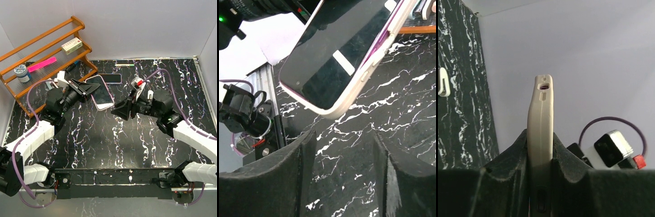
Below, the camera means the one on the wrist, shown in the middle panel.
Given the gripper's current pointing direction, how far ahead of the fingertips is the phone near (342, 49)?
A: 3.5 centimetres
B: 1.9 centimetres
A
